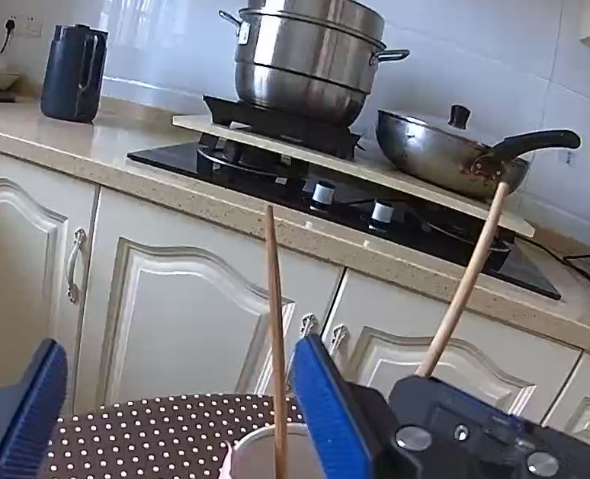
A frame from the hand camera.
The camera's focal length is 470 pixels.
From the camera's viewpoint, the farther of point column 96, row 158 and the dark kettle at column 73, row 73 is the dark kettle at column 73, row 73.
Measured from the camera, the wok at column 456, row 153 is 28 inches away.
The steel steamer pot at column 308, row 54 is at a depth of 31 inches.
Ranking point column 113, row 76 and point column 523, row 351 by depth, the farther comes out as point column 113, row 76.
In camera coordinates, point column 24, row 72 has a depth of 51 inches.
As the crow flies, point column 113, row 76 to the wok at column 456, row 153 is 40 inches.
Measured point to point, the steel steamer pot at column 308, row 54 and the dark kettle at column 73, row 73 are 21 inches apart.
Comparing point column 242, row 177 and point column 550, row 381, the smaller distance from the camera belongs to point column 550, row 381.
